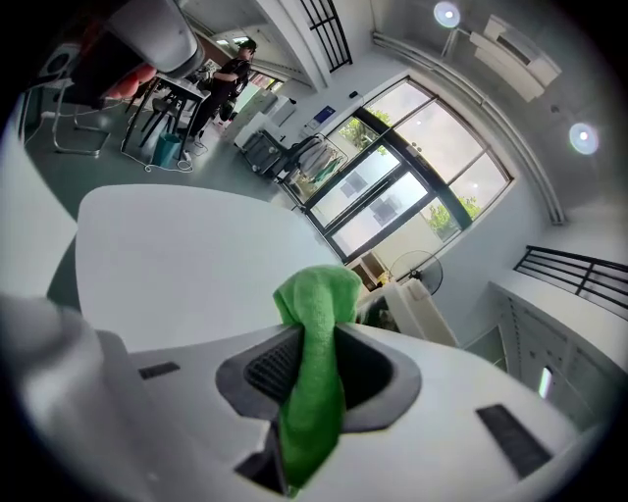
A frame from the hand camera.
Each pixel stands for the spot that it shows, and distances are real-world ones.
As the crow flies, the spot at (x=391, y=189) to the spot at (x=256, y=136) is three hundred twenty-one centimetres.
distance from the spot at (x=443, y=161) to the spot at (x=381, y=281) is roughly two hundred eighty-three centimetres
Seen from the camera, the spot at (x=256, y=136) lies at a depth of two hundred seventy-six centimetres.
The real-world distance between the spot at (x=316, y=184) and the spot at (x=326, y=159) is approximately sixty-six centimetres.
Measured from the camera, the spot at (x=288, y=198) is three hundred thirty-two centimetres away.
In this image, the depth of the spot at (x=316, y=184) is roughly three hundred twenty centimetres.
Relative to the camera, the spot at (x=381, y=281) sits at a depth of two hundred fifty-seven centimetres.
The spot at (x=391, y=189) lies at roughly two hundred seventy-six centimetres from the camera.
